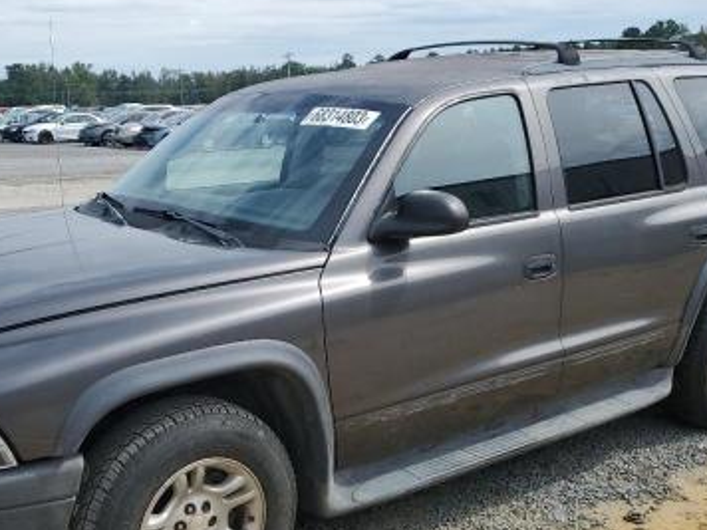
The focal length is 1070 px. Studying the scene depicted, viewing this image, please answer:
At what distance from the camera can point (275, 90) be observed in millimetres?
4814

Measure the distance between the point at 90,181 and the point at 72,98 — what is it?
48693mm

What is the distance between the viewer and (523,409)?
4.45 meters

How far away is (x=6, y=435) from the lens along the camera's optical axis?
3.02 meters

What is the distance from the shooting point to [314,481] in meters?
3.73

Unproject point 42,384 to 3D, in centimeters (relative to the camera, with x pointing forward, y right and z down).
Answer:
(305, -91, 35)

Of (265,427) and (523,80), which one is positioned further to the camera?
(523,80)

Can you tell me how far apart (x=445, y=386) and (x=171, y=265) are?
3.84ft

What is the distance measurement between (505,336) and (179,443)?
153cm

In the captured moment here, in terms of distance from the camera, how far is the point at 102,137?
41.3 metres

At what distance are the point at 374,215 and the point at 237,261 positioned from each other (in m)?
0.55

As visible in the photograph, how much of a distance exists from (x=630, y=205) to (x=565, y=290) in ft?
1.91

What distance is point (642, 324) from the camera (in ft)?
16.0

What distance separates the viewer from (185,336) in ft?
10.9

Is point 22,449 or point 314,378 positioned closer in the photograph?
point 22,449

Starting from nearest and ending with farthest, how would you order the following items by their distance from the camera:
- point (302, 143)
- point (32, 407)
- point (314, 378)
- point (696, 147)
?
point (32, 407) < point (314, 378) < point (302, 143) < point (696, 147)

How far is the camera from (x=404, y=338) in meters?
3.88

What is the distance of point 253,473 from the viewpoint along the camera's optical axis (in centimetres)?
348

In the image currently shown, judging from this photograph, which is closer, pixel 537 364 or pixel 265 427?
pixel 265 427

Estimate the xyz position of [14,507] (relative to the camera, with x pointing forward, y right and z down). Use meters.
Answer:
(3.02, -0.99, 0.71)

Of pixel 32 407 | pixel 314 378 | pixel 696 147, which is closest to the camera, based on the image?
pixel 32 407

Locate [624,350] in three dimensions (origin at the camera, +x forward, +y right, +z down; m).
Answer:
(4.81, 1.20, 0.38)

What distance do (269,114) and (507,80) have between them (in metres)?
1.00
